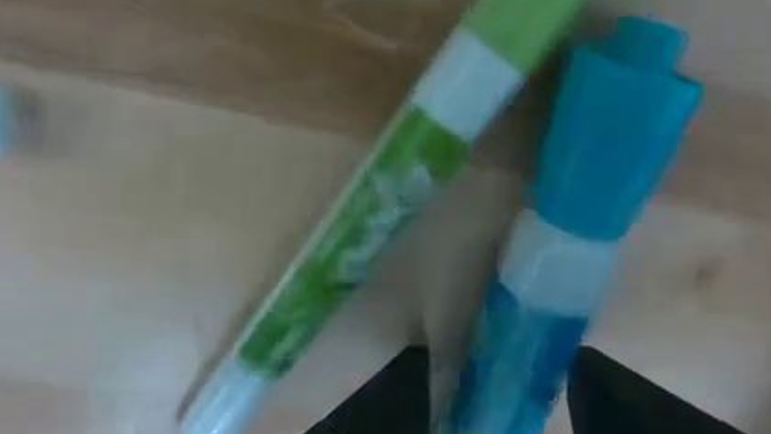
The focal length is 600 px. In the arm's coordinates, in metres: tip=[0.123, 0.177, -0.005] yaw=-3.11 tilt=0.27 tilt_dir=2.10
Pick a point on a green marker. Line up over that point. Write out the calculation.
Green marker: pixel (504, 37)
Spot straight below the gripper: (502, 364)
Offset right in the image: about -0.003 m
Offset up in the image: about 0.057 m
Image right, in the arm's axes = (cos(yaw), sin(yaw)) = (cos(-3.11), sin(-3.11)) = (-1.000, -0.032)
Image up, in the arm's axes = (-sin(yaw), cos(yaw)) = (0.032, -1.000)
Move = offset right * image right + offset up * image up = -0.003 * (-1.000, -0.032) + 0.057 * (0.032, -1.000) = (0.005, -0.057) m
Target = tip + move = (0.123, 0.177) + (0.005, -0.057) = (0.128, 0.120) m
Distance to move = sqrt(0.005^2 + (-0.057)^2) = 0.057 m
Lined up to begin with (within 0.02 m)? 0.057 >= 0.02, so no
